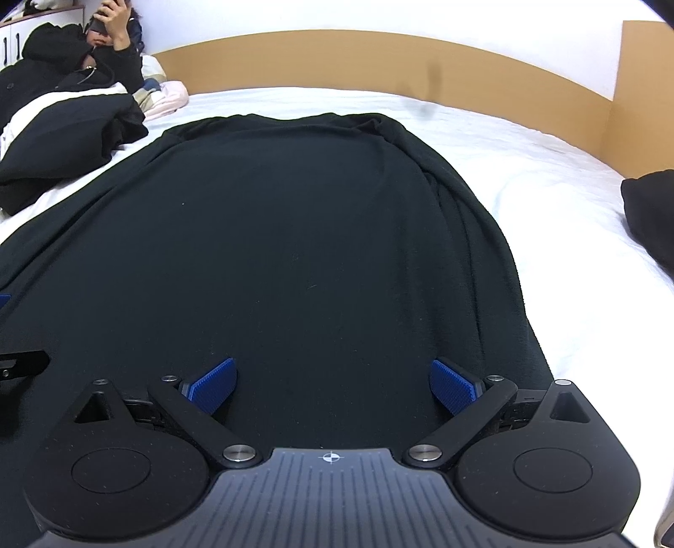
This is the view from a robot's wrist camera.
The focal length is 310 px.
Operator: ok so the spot at pixel (x=332, y=405) and the spot at pixel (x=557, y=388), which one is further away from the camera in this shot
Robot: The spot at pixel (x=332, y=405)
Operator: The spot at pixel (x=367, y=335) and the spot at pixel (x=298, y=253): which one is nearer to the camera?
Robot: The spot at pixel (x=367, y=335)
Operator: How far back from the lens is the spot at pixel (x=274, y=232)?
Robot: 214 mm
Operator: The spot at pixel (x=213, y=485) nearer to the lens than the spot at pixel (x=242, y=237)?
Robot: Yes
